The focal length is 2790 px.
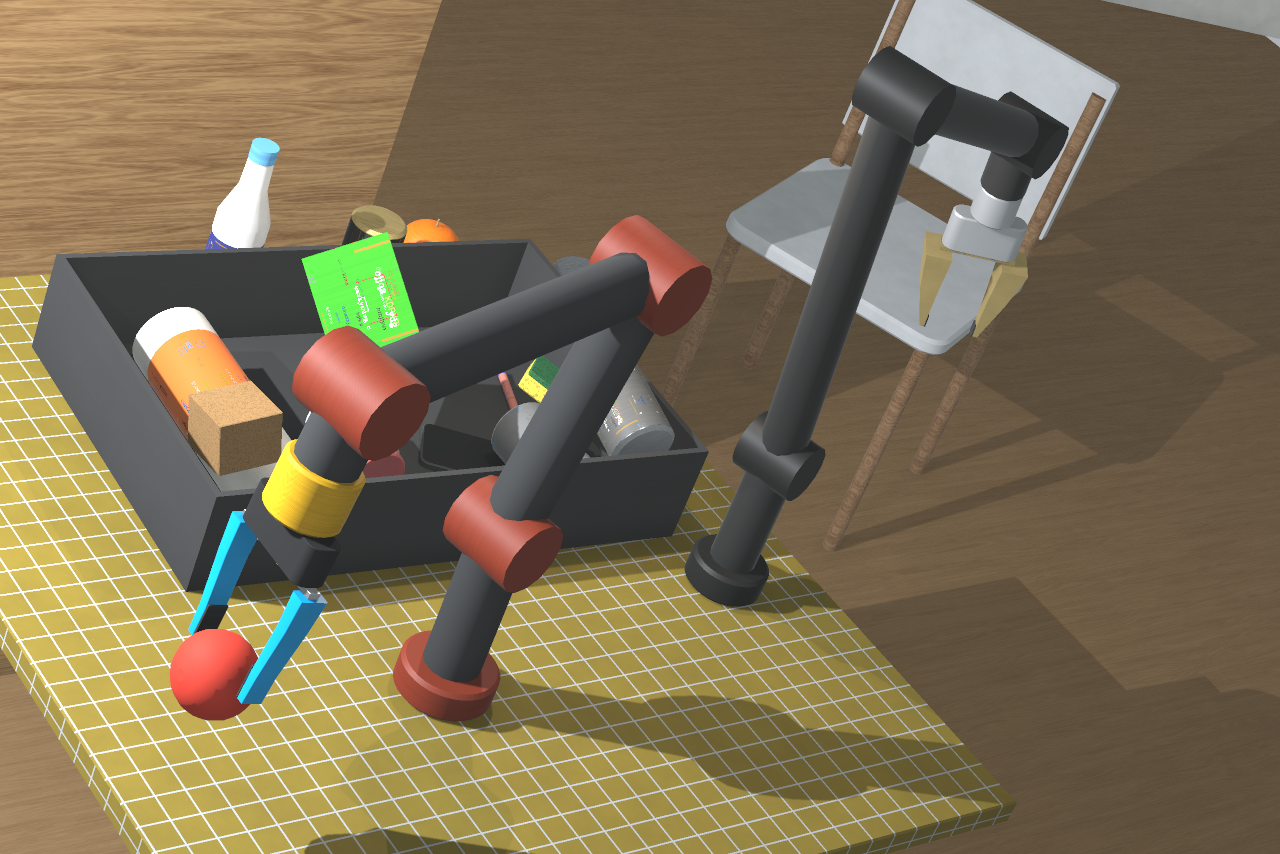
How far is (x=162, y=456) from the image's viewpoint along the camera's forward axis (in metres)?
2.74

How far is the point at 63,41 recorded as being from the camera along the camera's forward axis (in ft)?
10.69

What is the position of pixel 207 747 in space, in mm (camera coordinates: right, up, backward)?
(-395, -293, -2553)

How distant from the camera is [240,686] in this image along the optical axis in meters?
2.37

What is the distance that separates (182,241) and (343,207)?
237mm

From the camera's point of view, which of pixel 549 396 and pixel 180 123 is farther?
pixel 180 123

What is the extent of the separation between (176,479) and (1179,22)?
5299mm

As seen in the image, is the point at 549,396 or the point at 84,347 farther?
the point at 84,347

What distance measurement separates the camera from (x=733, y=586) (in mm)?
2991

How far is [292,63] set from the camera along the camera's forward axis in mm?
3484

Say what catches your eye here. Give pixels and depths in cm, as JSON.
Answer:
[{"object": "pen", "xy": [507, 390], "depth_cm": 318.6}]

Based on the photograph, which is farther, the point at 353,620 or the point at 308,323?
the point at 308,323

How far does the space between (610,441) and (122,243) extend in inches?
33.50

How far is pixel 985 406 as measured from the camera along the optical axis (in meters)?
5.47

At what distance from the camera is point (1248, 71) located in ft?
24.32

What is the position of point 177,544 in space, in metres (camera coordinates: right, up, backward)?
(-0.452, -0.115, -2.729)

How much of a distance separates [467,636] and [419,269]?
2.140 feet

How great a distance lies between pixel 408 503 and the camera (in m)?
2.81
